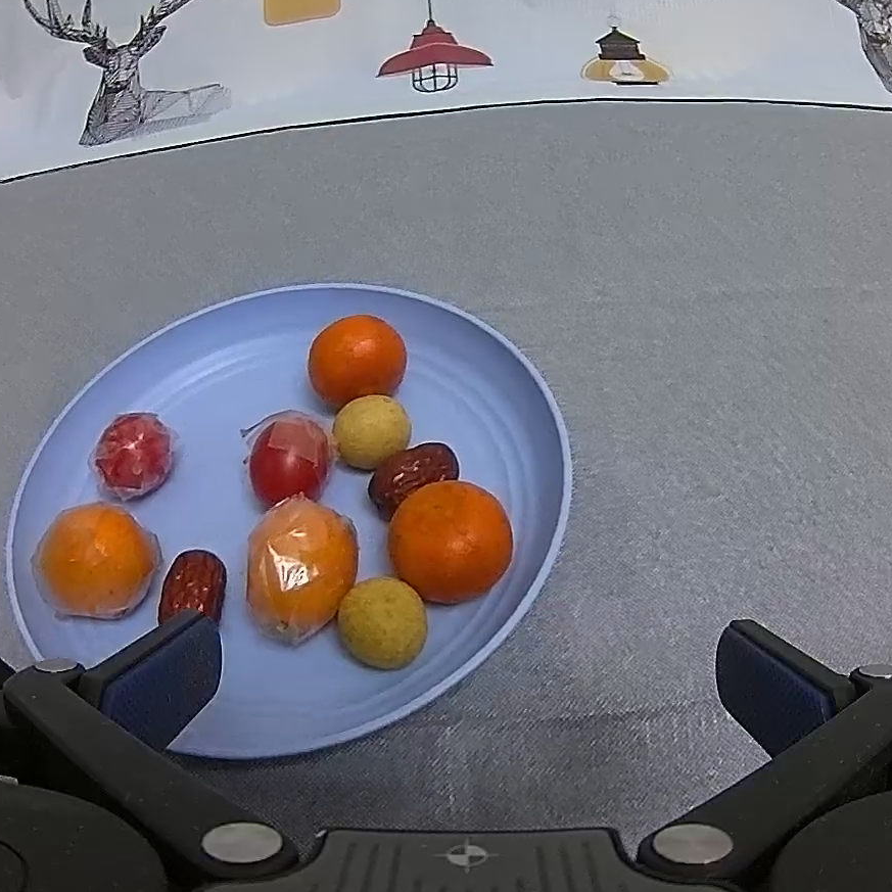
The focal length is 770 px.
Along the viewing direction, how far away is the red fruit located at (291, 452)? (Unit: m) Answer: Depth: 0.254 m.
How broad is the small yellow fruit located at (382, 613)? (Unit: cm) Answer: Something like 2.7 cm.
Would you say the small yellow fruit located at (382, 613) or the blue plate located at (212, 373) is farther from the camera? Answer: The blue plate.
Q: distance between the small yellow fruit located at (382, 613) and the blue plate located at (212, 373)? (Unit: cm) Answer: Around 14.9 cm.
